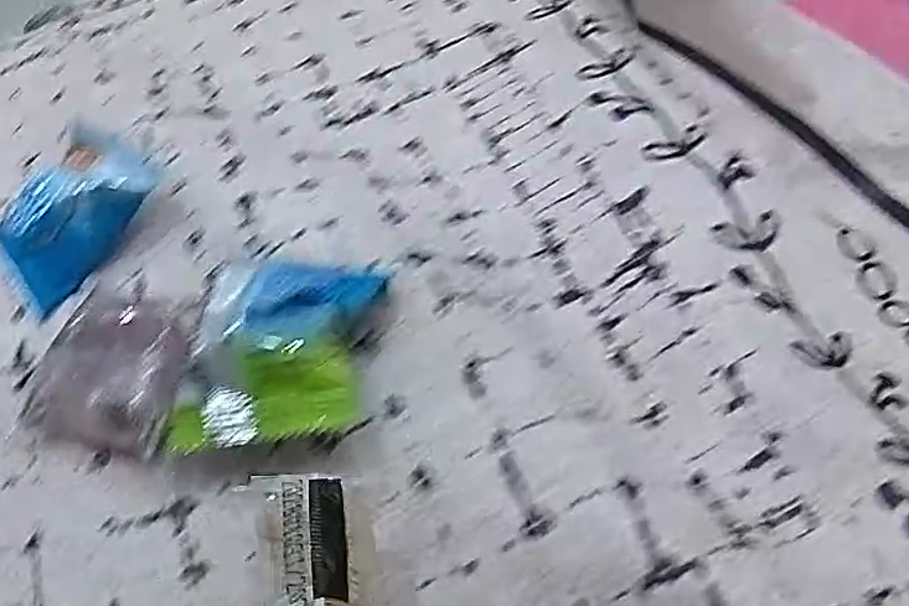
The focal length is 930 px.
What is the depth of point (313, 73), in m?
0.333
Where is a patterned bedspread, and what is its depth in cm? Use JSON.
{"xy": [745, 379], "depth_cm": 20.3}
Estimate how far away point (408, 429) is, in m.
0.221
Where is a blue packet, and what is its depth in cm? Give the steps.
Location: (63, 223)
Edges: (16, 277), (129, 148)
Size in pixels = √((129 − 16)² + (277 − 148)²) = 171 px
Real size ≈ 5.5 cm
Distance from the camera = focal length × real size / size in pixels = 930 × 5.5 / 171 = 29.9 cm
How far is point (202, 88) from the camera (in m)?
0.342
